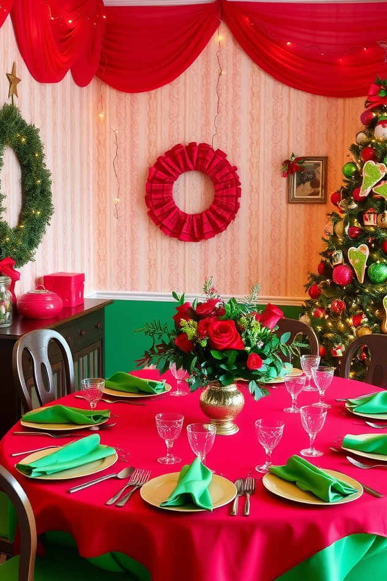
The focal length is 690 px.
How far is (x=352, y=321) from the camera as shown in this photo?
433cm

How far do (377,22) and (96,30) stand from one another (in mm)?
2032

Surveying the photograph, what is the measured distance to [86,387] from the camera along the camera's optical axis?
8.00ft

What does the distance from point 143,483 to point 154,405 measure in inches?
28.8

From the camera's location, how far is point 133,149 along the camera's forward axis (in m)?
5.32

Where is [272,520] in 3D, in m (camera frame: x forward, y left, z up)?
(1.73, -0.20, -0.57)

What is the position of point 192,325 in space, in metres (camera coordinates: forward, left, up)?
(2.26, 0.00, -0.12)

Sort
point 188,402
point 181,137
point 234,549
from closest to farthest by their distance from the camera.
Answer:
point 234,549 → point 188,402 → point 181,137

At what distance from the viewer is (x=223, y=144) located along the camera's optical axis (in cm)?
516

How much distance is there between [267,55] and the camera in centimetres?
494

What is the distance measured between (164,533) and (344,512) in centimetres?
46

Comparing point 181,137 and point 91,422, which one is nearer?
point 91,422

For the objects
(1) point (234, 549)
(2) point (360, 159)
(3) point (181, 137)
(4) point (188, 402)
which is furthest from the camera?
(3) point (181, 137)

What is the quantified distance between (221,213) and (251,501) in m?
3.50

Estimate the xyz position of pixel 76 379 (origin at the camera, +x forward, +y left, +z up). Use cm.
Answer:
(422, 71, -54)

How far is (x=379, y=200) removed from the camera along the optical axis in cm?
435

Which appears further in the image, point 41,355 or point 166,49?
point 166,49

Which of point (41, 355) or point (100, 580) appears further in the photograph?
point (41, 355)

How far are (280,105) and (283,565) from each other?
3905 mm

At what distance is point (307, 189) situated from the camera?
5068 mm

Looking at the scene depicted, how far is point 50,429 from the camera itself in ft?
7.65

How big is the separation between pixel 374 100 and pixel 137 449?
3.05 meters

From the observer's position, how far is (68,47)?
14.8 ft
